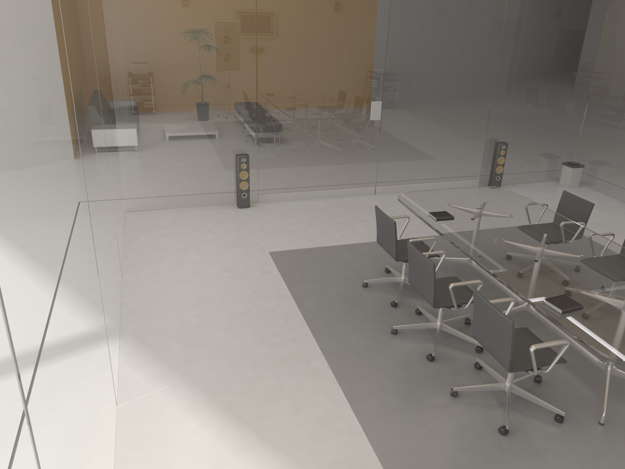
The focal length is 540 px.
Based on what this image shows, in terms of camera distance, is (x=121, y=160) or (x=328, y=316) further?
(x=121, y=160)

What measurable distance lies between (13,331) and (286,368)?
2907 millimetres

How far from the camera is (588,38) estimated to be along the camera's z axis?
7.86 metres

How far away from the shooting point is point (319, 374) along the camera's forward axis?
3.99 metres

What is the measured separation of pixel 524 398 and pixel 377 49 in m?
4.81

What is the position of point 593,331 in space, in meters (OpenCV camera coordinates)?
(1.71, 0.59, 3.30)

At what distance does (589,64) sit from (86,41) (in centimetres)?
718

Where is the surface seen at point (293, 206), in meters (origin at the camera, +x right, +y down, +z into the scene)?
(-0.25, -0.37, 7.24)

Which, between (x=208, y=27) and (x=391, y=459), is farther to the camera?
(x=208, y=27)

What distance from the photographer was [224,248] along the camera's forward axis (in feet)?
19.5

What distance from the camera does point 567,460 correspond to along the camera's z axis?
3291mm

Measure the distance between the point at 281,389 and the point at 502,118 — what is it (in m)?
5.83

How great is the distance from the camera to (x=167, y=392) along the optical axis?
12.3 feet

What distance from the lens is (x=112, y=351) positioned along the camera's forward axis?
366 cm

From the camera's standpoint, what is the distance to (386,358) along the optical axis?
4.19 meters

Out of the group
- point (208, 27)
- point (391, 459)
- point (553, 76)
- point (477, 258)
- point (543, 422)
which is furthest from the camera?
point (553, 76)

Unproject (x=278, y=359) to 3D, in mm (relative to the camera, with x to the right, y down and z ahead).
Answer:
(-264, 958, 4136)

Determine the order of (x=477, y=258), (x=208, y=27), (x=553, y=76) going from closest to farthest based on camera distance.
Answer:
1. (x=477, y=258)
2. (x=208, y=27)
3. (x=553, y=76)

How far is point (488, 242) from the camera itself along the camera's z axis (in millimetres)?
4505

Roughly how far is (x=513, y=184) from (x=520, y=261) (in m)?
4.63

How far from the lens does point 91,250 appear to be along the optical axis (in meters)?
3.01

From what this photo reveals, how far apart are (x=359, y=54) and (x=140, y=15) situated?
2.69 metres
